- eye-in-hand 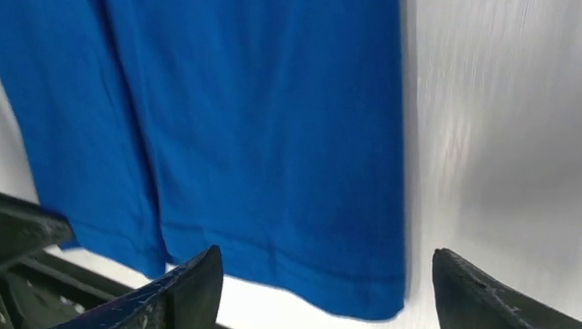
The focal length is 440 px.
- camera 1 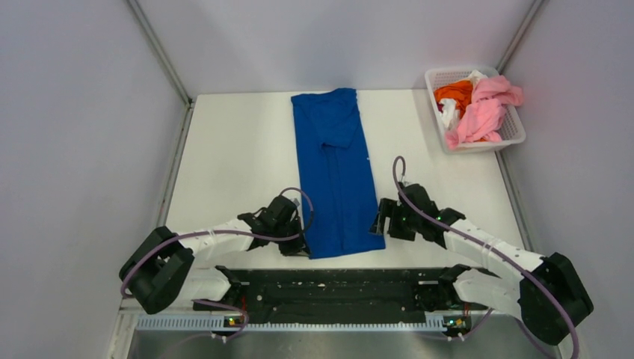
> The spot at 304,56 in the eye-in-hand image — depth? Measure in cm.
16.0
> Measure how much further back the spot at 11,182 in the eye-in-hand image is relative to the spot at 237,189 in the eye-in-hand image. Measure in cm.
12.8
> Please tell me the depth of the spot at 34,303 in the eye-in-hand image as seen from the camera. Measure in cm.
38.7
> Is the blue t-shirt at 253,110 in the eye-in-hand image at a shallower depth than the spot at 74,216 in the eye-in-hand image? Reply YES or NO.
YES
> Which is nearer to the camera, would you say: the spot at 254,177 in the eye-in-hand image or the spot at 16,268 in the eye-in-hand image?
spot at 254,177 in the eye-in-hand image
